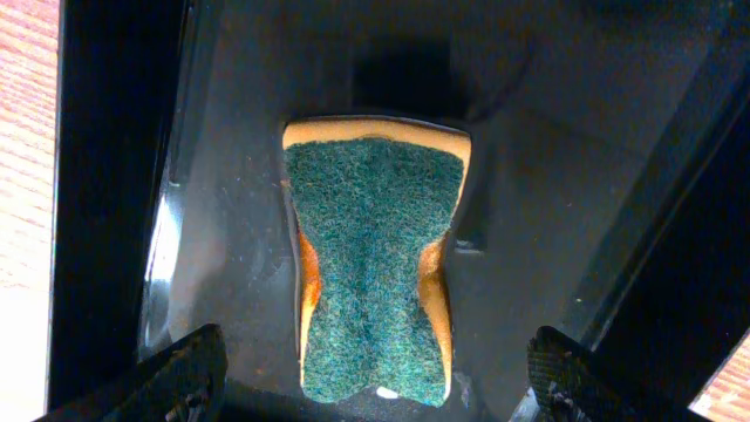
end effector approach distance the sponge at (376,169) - 3.2 cm
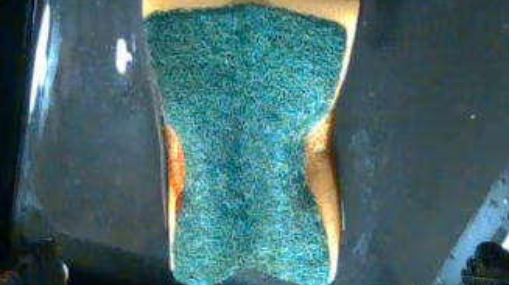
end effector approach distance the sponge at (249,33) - 4.4 cm
